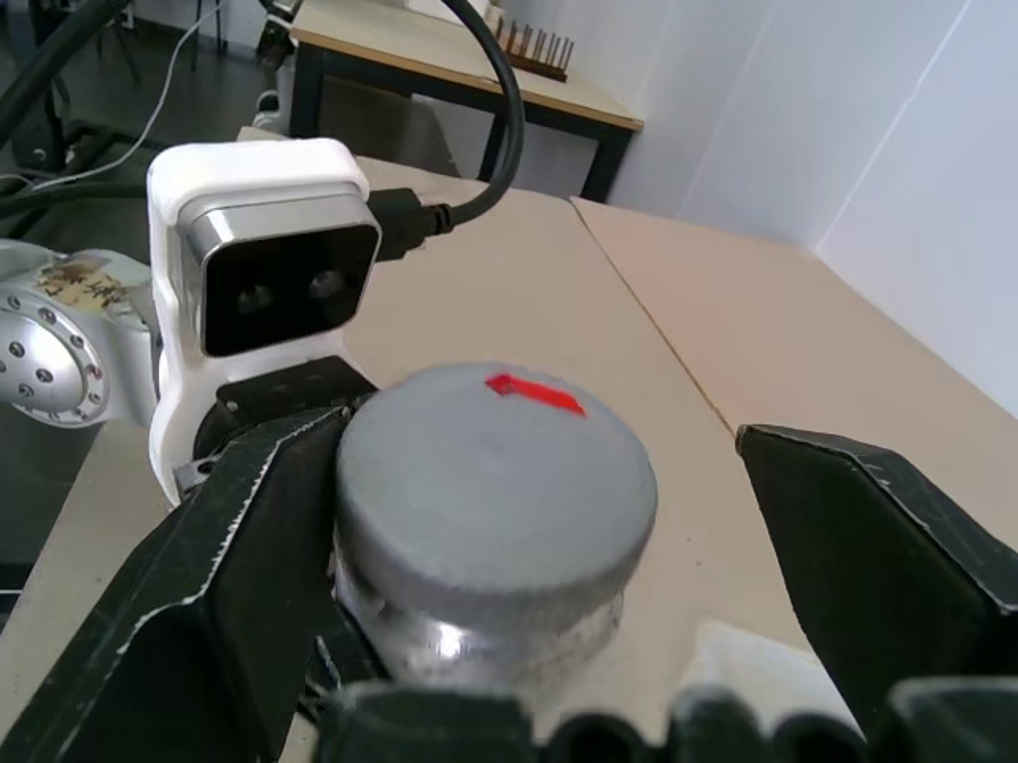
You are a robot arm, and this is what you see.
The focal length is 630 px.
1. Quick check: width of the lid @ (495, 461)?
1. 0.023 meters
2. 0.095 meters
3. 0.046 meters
3
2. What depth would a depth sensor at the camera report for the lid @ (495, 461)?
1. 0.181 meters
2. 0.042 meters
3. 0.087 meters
3
